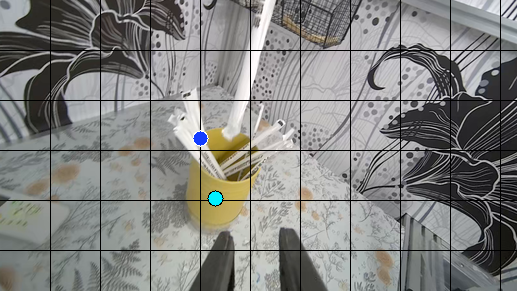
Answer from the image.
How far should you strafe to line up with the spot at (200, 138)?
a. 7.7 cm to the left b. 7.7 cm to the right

a. 7.7 cm to the left

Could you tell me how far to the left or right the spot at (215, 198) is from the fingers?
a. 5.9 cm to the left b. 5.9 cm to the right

a. 5.9 cm to the left

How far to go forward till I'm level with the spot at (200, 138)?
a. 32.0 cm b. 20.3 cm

b. 20.3 cm

